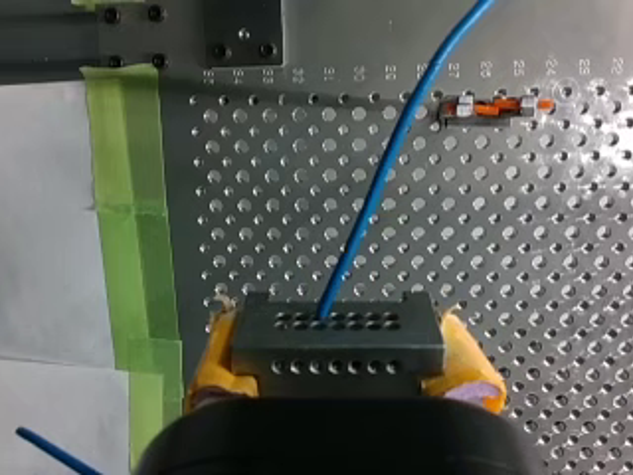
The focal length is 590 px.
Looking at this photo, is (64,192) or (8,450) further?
(8,450)

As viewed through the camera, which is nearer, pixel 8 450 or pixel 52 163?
pixel 52 163

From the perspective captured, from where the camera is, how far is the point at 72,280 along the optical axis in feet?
1.435

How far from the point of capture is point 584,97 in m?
0.377

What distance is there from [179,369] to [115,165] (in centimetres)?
15.4

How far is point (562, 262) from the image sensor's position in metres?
0.398

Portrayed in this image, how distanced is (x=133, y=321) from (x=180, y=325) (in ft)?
0.116

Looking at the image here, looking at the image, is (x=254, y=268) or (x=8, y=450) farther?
(x=8, y=450)

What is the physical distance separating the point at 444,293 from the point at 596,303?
101 mm

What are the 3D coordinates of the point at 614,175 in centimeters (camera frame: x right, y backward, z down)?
(19.2, -38.4, -4.0)

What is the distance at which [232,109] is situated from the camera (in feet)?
1.316

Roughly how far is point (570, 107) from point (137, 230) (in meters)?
0.301

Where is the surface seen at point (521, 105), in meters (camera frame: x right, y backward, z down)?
(0.078, -0.229, -0.050)

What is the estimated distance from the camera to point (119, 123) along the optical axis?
0.411 meters

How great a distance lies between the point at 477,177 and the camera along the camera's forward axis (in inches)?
15.57

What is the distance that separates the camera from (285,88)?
15.55 inches

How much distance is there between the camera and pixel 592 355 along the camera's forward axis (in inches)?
16.06

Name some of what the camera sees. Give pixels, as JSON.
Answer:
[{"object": "dark grey block connector", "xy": [341, 343]}]
